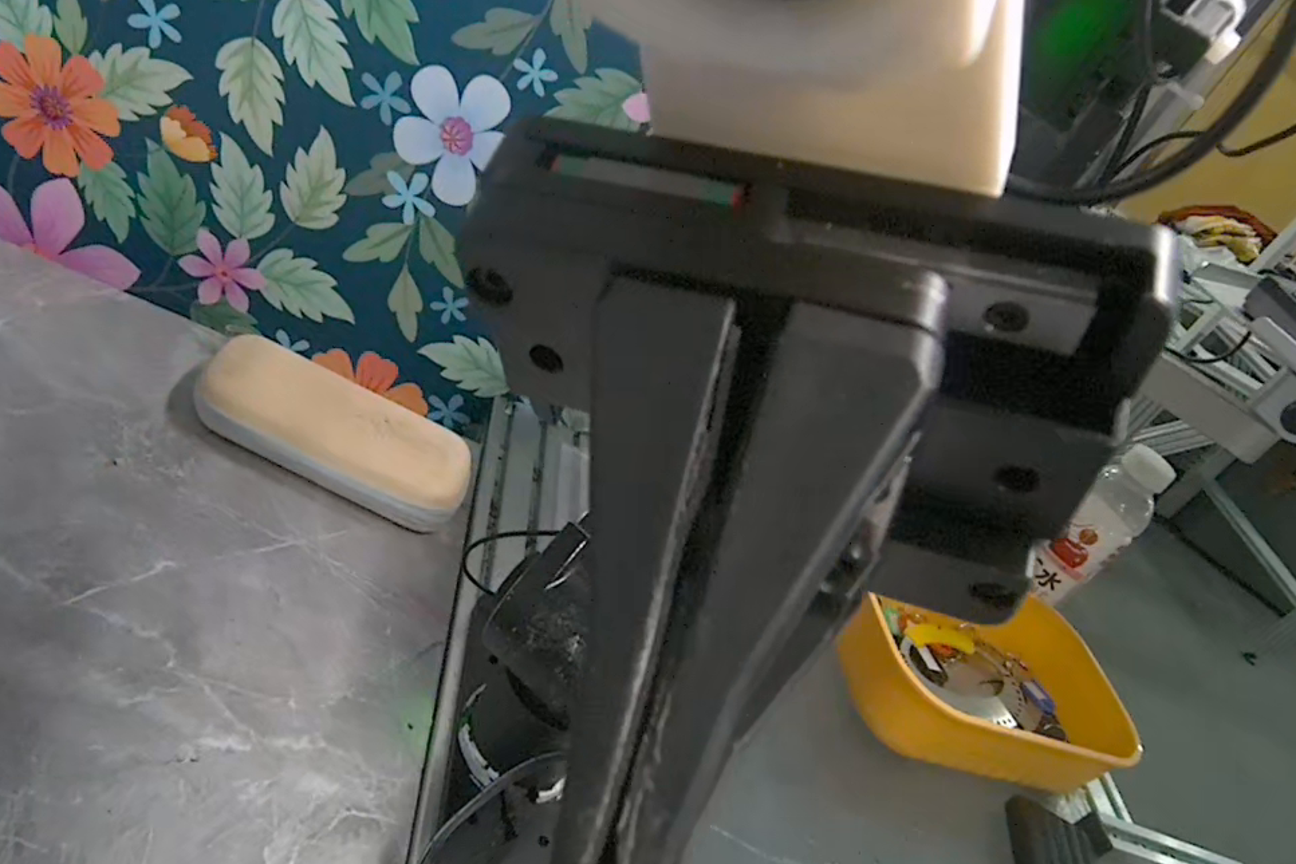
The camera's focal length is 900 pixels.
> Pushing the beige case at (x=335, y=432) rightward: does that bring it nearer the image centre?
Yes
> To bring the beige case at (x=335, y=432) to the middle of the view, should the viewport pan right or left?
Left
